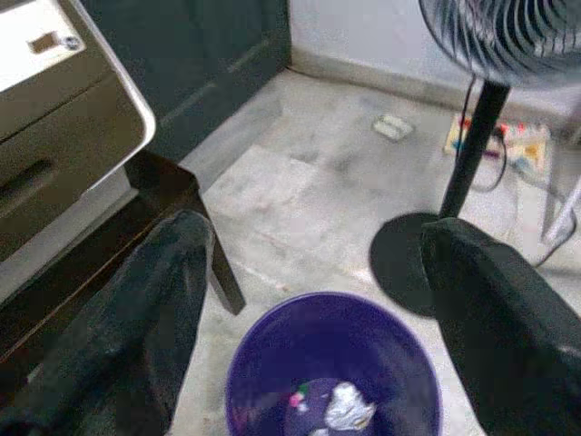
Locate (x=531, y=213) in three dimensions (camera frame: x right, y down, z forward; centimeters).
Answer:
(61.4, -0.7, 93.7)

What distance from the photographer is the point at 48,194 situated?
0.375 metres

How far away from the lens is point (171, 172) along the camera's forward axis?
56.0cm

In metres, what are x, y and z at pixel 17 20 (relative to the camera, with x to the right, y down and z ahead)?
(-0.245, -0.177, 0.333)

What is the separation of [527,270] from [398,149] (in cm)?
114.0

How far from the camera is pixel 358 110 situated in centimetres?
128.4

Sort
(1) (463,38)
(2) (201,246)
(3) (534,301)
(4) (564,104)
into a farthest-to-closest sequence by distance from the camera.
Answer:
(4) (564,104) → (1) (463,38) → (2) (201,246) → (3) (534,301)

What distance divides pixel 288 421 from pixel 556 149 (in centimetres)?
103.8

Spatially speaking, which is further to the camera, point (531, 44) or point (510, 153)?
point (510, 153)

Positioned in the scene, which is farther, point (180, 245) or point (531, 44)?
point (531, 44)

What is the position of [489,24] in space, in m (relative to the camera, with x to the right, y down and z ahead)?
(0.219, -0.212, 0.403)

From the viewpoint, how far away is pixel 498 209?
955mm

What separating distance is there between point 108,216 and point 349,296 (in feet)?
1.181

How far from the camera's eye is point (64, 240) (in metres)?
0.466

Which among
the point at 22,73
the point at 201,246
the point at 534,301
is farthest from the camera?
the point at 22,73

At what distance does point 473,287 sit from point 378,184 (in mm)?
1023

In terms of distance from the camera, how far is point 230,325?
858 millimetres

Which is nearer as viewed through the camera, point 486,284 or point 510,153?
point 486,284

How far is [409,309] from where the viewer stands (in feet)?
2.701

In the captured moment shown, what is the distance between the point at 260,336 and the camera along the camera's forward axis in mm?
539

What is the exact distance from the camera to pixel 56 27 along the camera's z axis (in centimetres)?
35.5

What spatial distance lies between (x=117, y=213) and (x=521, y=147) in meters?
1.090

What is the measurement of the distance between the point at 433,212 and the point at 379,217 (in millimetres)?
146
